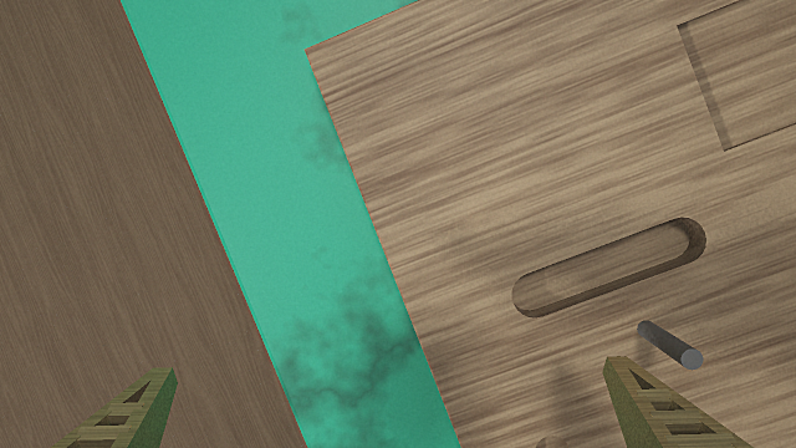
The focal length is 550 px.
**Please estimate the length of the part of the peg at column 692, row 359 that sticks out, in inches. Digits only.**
1.2

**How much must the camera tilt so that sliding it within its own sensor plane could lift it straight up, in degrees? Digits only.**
84

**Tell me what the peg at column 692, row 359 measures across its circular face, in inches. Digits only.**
0.2

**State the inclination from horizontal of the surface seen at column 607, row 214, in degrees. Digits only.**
0

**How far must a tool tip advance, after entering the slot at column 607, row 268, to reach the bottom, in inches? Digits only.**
0.4

